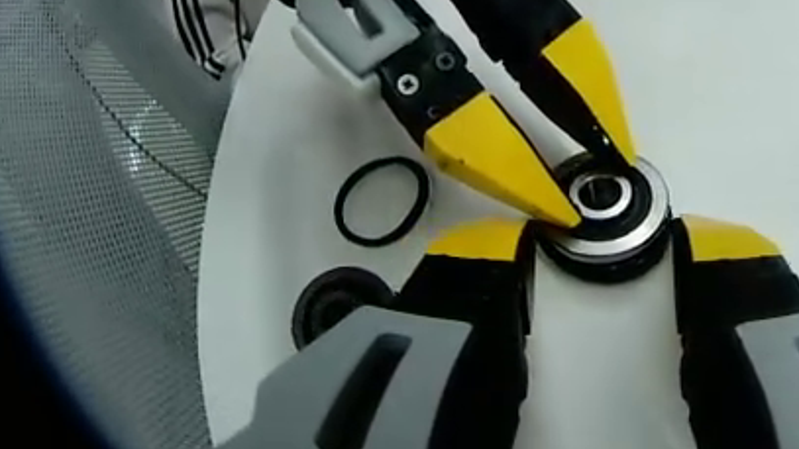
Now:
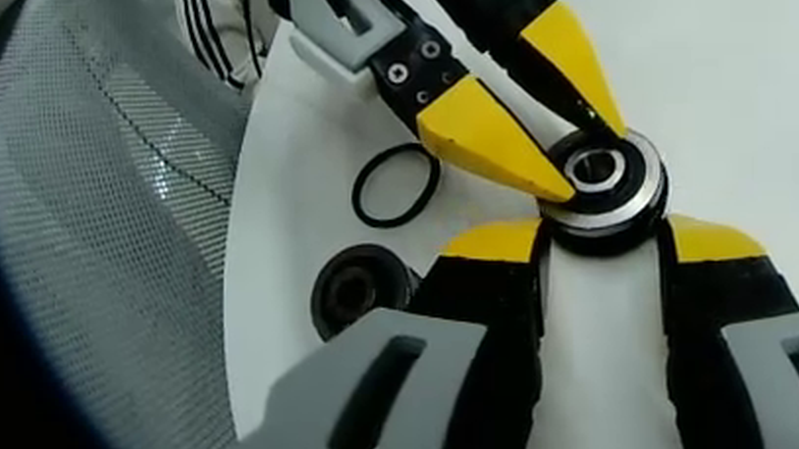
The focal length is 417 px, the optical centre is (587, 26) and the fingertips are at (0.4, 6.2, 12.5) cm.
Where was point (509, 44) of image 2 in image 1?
[527, 59]
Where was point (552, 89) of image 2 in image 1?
[566, 109]
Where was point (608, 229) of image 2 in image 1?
[611, 257]
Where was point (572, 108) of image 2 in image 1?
[584, 131]
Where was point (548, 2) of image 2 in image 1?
[572, 20]
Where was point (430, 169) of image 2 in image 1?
[418, 187]
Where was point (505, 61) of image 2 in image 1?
[519, 75]
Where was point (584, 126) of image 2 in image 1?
[593, 149]
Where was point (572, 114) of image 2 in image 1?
[582, 136]
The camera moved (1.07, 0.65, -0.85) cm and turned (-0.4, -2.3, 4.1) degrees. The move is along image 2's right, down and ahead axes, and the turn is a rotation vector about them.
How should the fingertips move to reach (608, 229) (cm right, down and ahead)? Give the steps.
In image 1: (611, 257)
Lens distortion: too large to triangulate
Depth by eye ≈ 11.2 cm
Right of the camera ≈ 0.6 cm
Down from the camera ≈ 6.0 cm
Offset = (right, down, depth) - fingertips = (0.6, 6.0, 11.2) - (0.4, 6.2, 12.5) = (0.2, -0.2, -1.3) cm
Between the fingers? yes
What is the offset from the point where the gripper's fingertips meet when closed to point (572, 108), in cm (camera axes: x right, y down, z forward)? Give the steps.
In image 1: (584, 131)
Lens distortion: small
Without the rotation = (584, 131) rotated by (0.4, 2.3, -4.1) degrees = (608, 127)
Disparity in x = 608 - 572 = 36 px
Pixels from centre = 608 - 587 = 21 px
Depth = (focal length * move right - pixels from centre * move ahead) / disparity = (417 * 1.07 - 21 * (-0.85)) / 36 = (446.19 - (-17.85)) / 36 = 464.04 / 36 = 12.9 cm
Right of the camera = (x - centre x) * depth / focal length = (572 - 587) * 12.9 / 417 = -0.5 cm
Down from the camera = (y - centre y) * depth / focal length = (108 - 26) * 12.9 / 417 = 2.5 cm
Offset = (right, down, depth) - fingertips = (-0.5, 2.5, 12.9) - (0.4, 6.2, 12.5) = (-0.9, -3.7, 0.4) cm
Between the fingers? no
